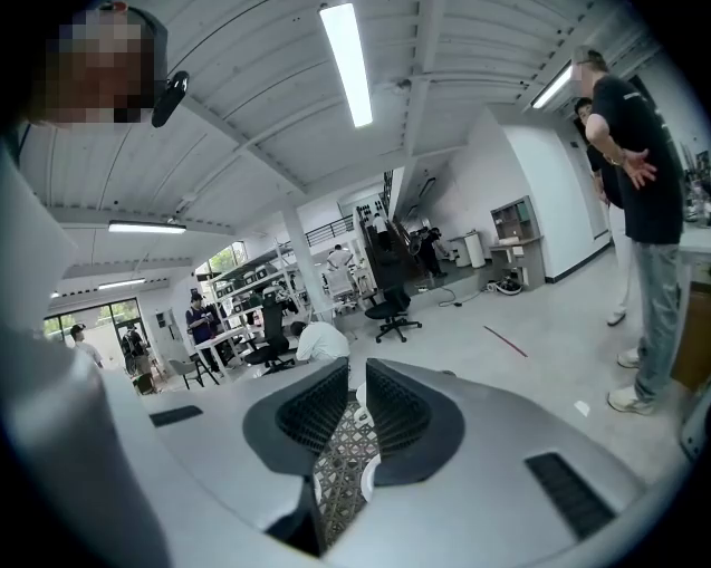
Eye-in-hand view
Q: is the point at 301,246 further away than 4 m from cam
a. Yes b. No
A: b
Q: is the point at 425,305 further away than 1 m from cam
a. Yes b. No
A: a
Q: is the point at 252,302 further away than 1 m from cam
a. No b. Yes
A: b
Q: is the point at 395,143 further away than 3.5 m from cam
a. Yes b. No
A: b
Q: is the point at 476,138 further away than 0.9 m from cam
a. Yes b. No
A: a
